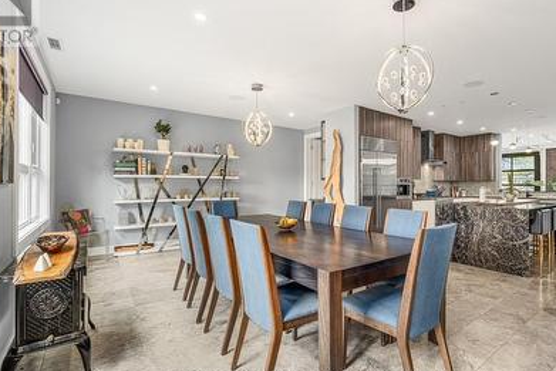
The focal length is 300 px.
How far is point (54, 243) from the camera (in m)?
1.95
